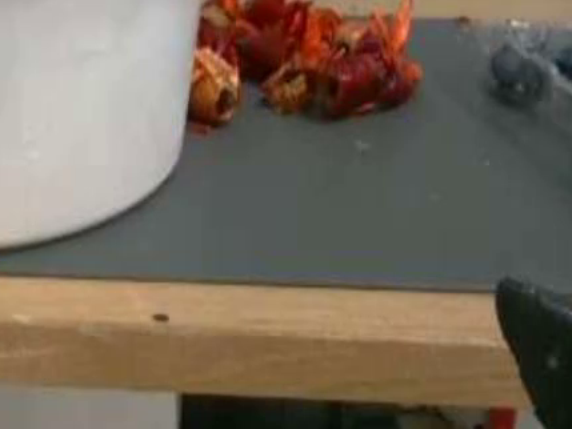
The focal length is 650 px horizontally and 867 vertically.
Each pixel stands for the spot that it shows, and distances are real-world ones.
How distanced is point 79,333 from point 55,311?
0.038 ft

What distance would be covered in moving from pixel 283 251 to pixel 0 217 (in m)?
0.11

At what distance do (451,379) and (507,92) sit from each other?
254mm

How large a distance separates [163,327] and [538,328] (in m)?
0.14

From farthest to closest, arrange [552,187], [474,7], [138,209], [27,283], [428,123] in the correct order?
[474,7] → [428,123] → [552,187] → [138,209] → [27,283]

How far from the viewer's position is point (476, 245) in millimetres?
293

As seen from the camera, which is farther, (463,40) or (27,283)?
(463,40)

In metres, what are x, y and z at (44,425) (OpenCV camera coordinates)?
(-0.408, 0.269, 1.040)

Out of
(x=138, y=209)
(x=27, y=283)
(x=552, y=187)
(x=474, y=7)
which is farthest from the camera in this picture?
(x=474, y=7)

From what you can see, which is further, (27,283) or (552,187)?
(552,187)

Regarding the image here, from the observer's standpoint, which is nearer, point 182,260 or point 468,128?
point 182,260

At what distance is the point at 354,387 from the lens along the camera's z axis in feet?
0.79

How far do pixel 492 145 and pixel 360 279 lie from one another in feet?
0.53

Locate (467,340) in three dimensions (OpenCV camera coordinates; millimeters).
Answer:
(61, 33, 239)

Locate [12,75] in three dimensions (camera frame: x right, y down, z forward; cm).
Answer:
(-9.6, -3.7, 21.8)

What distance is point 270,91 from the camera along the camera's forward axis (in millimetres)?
410

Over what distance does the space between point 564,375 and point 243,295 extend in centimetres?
15.1

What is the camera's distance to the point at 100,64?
0.24 m

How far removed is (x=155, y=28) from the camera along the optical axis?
10.09 inches

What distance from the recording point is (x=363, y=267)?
269mm

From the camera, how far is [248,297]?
0.804ft

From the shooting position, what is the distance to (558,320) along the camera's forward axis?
0.11 metres

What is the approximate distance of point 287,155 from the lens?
35.4cm
